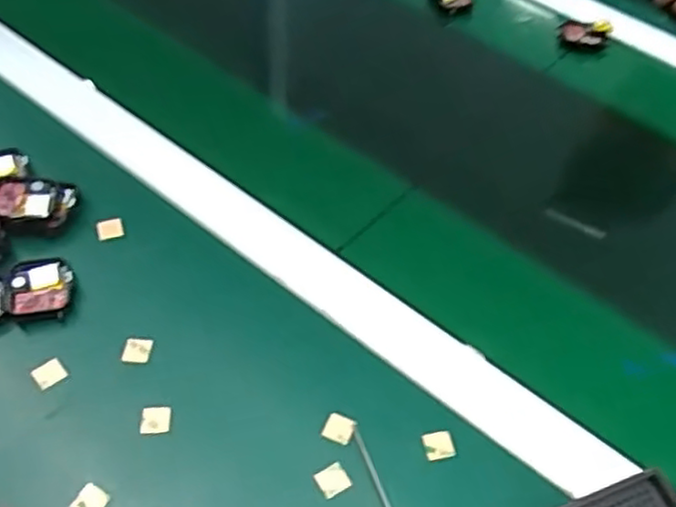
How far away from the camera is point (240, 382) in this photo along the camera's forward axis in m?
0.42

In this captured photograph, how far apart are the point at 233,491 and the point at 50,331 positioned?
157 millimetres

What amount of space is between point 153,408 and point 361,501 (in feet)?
0.43

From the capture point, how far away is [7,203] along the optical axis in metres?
0.48

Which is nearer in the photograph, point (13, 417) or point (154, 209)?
point (13, 417)

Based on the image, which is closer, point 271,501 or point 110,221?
point 271,501

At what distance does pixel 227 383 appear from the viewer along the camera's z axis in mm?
424

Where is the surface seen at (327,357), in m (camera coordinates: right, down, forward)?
(-0.007, 0.065, 0.438)

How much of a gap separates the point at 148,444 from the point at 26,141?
290 millimetres

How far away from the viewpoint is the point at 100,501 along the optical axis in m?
0.38

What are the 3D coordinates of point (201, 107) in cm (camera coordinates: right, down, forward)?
(-18.9, -20.3, 97.6)

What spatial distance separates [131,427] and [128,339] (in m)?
0.06

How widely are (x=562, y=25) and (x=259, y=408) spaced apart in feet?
1.67

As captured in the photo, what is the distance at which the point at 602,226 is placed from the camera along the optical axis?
103.1cm

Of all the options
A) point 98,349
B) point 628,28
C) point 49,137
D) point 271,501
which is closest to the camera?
point 271,501

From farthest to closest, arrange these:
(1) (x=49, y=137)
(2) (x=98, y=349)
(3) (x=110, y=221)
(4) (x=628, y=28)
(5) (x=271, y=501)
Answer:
(4) (x=628, y=28), (1) (x=49, y=137), (3) (x=110, y=221), (2) (x=98, y=349), (5) (x=271, y=501)

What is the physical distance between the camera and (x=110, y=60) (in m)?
0.93

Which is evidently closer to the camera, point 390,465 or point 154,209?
point 390,465

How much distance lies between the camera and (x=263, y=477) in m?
0.39

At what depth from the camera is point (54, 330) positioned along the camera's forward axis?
0.44m

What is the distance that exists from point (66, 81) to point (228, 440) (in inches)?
14.29

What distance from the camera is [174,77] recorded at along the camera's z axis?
95.9 centimetres

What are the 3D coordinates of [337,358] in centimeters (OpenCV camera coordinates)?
(0.0, 6.6, 43.6)
